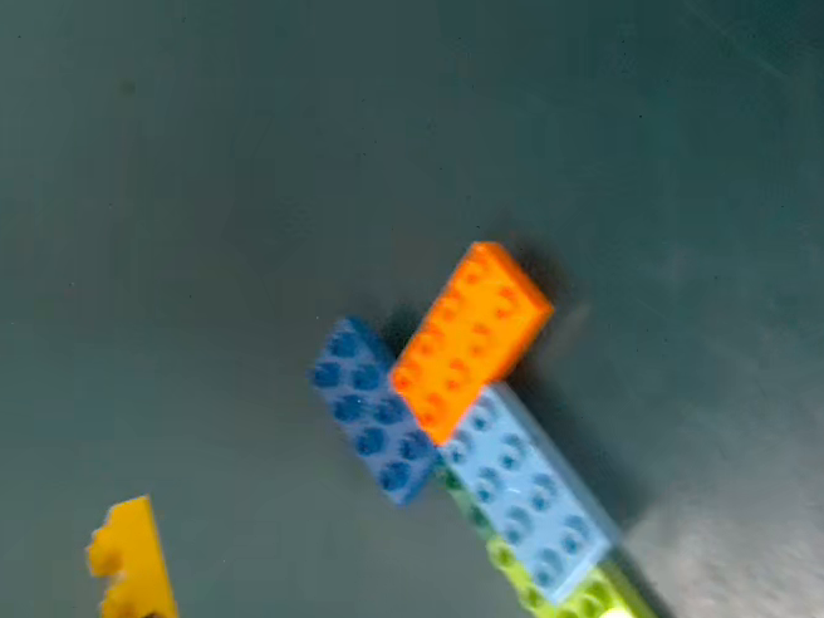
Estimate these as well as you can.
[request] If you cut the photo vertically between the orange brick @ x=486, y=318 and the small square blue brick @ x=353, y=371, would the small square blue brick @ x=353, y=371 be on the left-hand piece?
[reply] Yes
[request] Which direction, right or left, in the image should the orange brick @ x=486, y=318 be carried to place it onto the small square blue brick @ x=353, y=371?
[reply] Left
